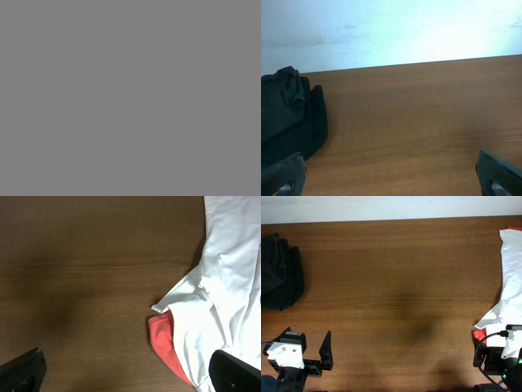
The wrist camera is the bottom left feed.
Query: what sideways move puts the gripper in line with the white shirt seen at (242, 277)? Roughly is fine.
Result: right by 221 millimetres
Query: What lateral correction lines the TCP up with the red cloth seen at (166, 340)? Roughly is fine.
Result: right by 68 millimetres
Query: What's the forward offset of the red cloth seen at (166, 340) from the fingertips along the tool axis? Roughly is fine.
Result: about 177 millimetres
